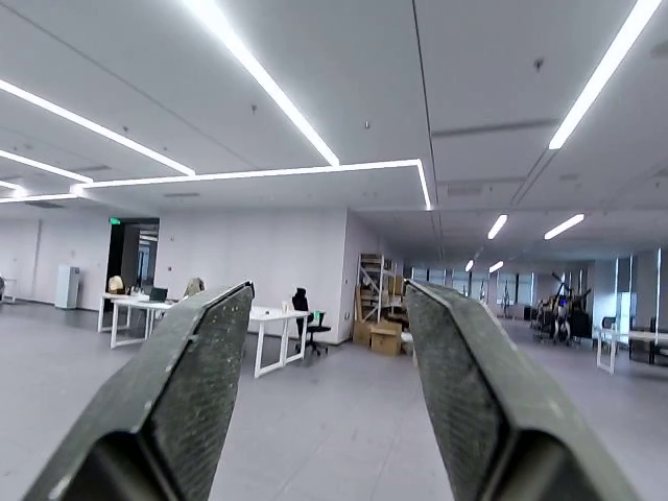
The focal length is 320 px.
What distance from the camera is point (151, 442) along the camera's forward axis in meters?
0.07

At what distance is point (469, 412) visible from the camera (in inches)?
2.55

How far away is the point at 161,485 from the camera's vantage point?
0.07m

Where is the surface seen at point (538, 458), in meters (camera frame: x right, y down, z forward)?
(0.034, 0.031, 0.052)

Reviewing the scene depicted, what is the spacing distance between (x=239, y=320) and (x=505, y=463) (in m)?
0.07

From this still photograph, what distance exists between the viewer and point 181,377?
2.57 inches

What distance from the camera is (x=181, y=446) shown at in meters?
0.07

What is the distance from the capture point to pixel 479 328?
0.211 ft

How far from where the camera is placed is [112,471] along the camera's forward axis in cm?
6.2

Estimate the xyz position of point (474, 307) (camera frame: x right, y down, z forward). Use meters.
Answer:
(0.031, 0.008, 0.069)

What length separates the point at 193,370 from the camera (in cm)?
6.7

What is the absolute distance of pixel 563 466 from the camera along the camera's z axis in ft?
0.16

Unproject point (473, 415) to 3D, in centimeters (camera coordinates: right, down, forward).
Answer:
(2.9, 2.9, 6.3)
